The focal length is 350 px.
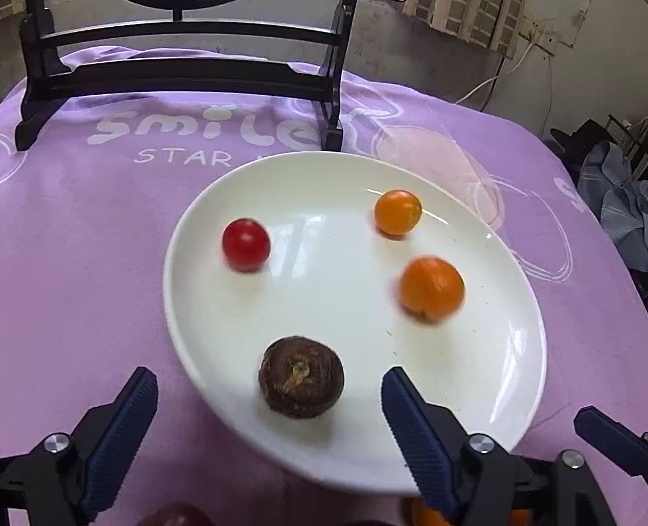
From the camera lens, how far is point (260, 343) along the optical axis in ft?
0.627

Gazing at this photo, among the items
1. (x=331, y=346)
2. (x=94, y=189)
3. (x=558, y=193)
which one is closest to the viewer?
(x=331, y=346)

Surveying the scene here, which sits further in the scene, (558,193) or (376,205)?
(558,193)

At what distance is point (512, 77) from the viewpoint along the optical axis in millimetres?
930

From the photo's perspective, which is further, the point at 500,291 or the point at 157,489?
the point at 500,291

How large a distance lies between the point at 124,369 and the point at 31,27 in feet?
1.246

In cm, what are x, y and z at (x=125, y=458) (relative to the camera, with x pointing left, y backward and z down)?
(5.1, -7.2, 5.2)

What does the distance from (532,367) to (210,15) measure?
101.7 cm

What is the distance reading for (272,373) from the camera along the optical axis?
15.8 cm

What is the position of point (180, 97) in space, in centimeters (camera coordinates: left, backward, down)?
(16.1, -35.5, -19.9)

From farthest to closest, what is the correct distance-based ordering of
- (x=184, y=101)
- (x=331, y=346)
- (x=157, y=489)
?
(x=184, y=101)
(x=331, y=346)
(x=157, y=489)

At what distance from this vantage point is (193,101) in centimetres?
35.4

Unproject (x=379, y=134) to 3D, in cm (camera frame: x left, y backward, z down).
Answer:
(-6.8, -38.4, -14.8)

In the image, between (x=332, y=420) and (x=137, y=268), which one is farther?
(x=137, y=268)

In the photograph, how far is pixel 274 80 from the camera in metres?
0.346

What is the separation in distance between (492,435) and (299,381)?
11.7 centimetres

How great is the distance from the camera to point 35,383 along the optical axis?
0.456ft

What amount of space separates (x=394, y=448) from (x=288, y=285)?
0.390 ft

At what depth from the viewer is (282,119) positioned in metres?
0.363

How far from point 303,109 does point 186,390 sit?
0.340m

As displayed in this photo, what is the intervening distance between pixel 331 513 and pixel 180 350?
0.367ft

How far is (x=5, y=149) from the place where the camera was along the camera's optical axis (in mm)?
252

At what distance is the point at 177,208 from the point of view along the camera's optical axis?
244 mm
